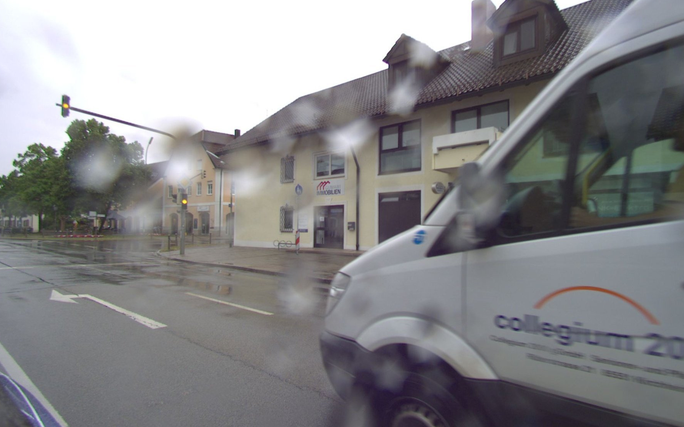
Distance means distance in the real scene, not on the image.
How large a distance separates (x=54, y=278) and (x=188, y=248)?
15.3 meters

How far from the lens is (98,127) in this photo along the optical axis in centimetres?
4443

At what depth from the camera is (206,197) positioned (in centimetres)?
4629

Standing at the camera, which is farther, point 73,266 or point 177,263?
point 177,263

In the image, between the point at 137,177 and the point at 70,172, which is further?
the point at 137,177

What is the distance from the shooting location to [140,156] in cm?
4796

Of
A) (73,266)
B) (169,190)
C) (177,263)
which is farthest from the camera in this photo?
(169,190)

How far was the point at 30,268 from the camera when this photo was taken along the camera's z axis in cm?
1215

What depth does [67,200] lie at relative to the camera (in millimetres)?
42371

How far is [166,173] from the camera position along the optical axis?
2045 inches

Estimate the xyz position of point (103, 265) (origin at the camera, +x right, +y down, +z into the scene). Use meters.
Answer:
(-8.74, 1.86, 13.96)

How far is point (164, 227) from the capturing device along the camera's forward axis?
51839 millimetres

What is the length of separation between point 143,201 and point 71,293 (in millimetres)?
44328

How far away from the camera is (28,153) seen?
6381 centimetres

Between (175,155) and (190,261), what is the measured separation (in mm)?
39297

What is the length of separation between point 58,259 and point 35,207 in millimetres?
48672

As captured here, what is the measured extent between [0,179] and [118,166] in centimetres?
4172

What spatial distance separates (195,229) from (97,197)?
1111cm

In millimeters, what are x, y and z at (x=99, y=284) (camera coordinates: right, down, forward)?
(-5785, 1662, 9091)

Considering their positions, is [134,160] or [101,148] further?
[134,160]

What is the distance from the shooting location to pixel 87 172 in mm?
40901

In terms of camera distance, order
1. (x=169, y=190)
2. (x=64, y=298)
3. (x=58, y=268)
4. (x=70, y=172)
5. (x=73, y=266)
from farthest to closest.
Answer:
1. (x=169, y=190)
2. (x=70, y=172)
3. (x=73, y=266)
4. (x=58, y=268)
5. (x=64, y=298)

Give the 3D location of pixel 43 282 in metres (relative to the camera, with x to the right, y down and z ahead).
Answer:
(-7.37, 1.67, 9.37)
